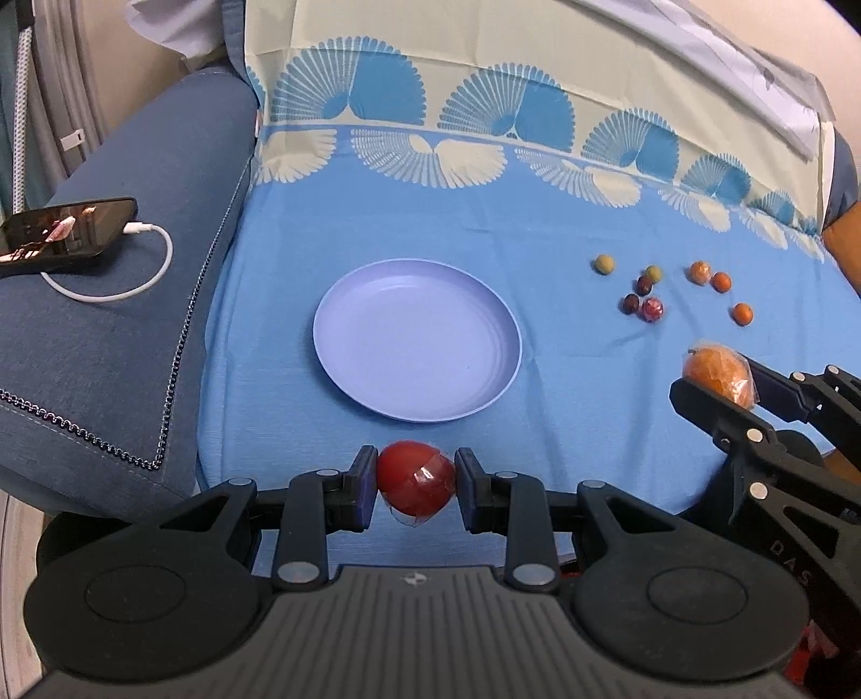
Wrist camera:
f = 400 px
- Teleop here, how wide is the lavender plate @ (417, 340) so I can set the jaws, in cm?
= 20.1
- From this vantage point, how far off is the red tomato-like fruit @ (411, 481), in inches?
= 5.3
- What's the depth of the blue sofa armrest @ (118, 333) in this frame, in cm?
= 22.2
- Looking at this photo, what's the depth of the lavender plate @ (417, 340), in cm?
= 39.6
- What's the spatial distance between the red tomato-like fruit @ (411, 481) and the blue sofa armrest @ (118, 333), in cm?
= 23.3
